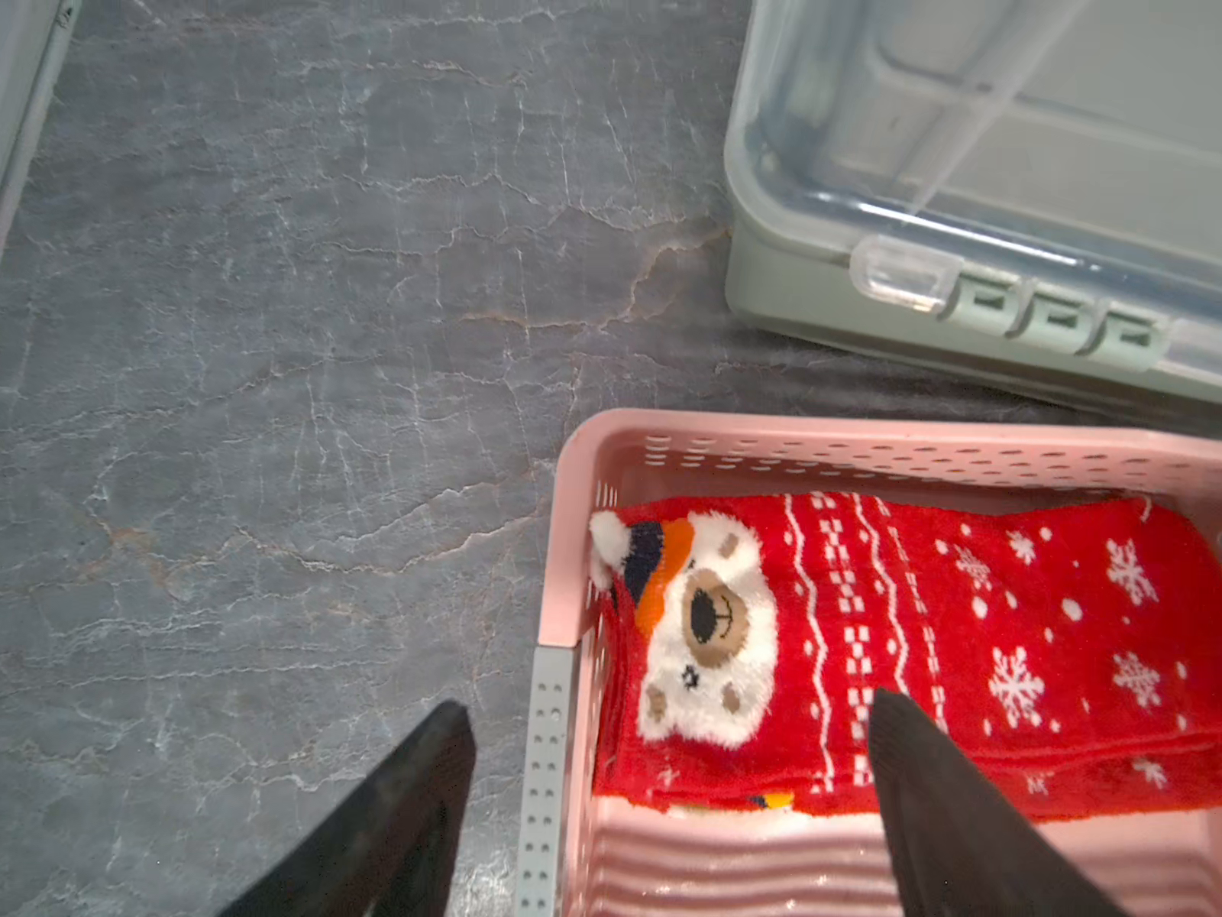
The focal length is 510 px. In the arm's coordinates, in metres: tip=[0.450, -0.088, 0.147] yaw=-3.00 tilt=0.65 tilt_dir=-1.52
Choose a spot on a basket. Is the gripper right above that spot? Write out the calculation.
Basket: pixel (738, 854)
Going straight down, the gripper lands at: (656, 667)
Offset right in the image: about 0.037 m
Offset up in the image: about -0.087 m
Image right, in the arm's axes = (cos(yaw), sin(yaw)) = (cos(-3.00), sin(-3.00)) = (-0.990, -0.141)
Image up, in the arm's axes = (-sin(yaw), cos(yaw)) = (0.141, -0.990)
Move = offset right * image right + offset up * image up = 0.037 * (-0.990, -0.141) + (-0.087) * (0.141, -0.990) = (-0.049, 0.081) m
New position = tip + move = (0.450, -0.088) + (-0.049, 0.081) = (0.401, -0.007) m
Distance to move = sqrt((-0.049)^2 + 0.081^2) = 0.095 m
Lined up (within 0.02 m)? 0.095 >= 0.02, so no
